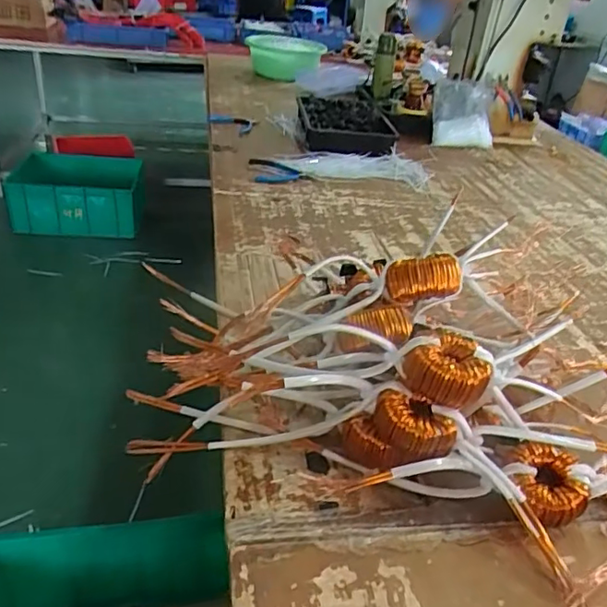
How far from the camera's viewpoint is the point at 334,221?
114.8cm

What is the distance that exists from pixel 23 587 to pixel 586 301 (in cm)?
116.0

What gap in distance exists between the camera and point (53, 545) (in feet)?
3.501

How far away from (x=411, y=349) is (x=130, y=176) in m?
2.301

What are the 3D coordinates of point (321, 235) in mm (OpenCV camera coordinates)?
(35, -131, 1098)

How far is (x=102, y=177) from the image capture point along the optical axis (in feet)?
8.664

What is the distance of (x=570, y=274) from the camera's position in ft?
3.370

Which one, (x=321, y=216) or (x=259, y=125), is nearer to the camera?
(x=321, y=216)

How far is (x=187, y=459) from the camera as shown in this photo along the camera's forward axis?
1513 mm

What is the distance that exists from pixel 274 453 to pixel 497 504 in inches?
9.07

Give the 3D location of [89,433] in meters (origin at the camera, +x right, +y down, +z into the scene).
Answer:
(-0.618, 0.373, 1.639)

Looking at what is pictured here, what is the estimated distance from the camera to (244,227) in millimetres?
1068

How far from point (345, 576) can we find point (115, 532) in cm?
75.9

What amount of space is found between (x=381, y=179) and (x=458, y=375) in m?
0.977

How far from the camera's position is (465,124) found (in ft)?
5.854

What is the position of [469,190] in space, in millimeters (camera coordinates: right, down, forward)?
(418, -285, 1436)

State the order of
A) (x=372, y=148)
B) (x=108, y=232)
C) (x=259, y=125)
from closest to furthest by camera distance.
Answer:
(x=372, y=148) → (x=259, y=125) → (x=108, y=232)

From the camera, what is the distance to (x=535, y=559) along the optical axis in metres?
0.528

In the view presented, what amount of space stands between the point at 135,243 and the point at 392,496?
7.528 feet

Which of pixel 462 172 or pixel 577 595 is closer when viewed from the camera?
pixel 577 595

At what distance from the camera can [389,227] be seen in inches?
45.61

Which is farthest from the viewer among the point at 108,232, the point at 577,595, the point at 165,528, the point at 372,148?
the point at 108,232

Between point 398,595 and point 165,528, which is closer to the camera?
point 398,595
